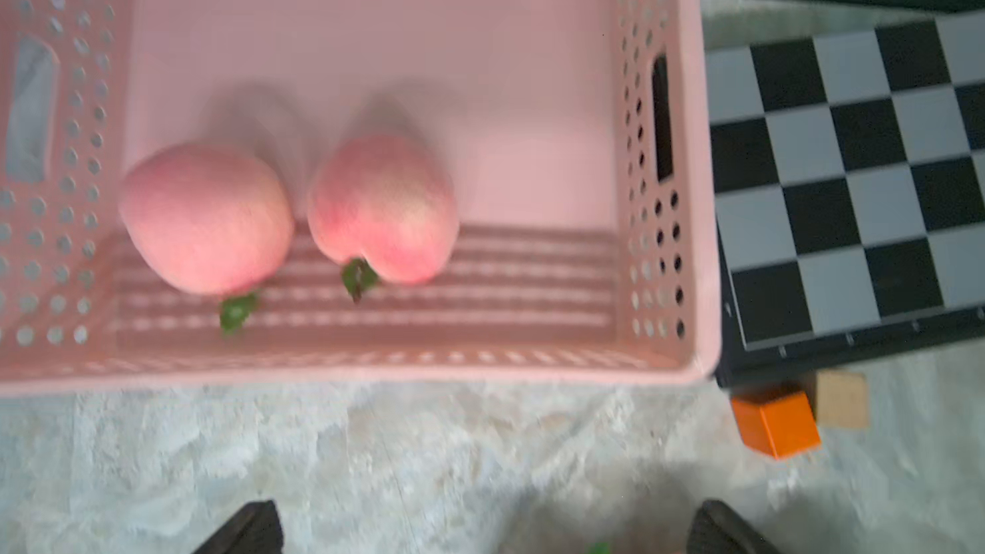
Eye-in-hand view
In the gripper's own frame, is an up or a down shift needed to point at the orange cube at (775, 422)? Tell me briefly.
Go down.
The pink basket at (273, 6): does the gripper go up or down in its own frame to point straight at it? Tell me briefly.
Shift up.
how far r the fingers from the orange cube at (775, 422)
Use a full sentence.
The orange cube at (775, 422) sits 234 millimeters from the gripper's fingertips.
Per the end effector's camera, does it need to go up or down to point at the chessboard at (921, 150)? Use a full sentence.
To aim directly at the chessboard, the end effector must shift, in its own camera frame, up.
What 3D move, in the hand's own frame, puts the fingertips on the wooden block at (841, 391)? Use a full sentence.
Move 207 millimeters to the right, 86 millimeters down and 136 millimeters forward.
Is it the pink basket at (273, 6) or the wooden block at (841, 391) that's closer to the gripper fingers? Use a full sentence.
Weighing the pink basket against the wooden block at (841, 391), the one closer to the hand is the wooden block.
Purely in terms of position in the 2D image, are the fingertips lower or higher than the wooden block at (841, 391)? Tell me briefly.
In the 2D image, the fingertips appear lower than the wooden block at (841, 391).
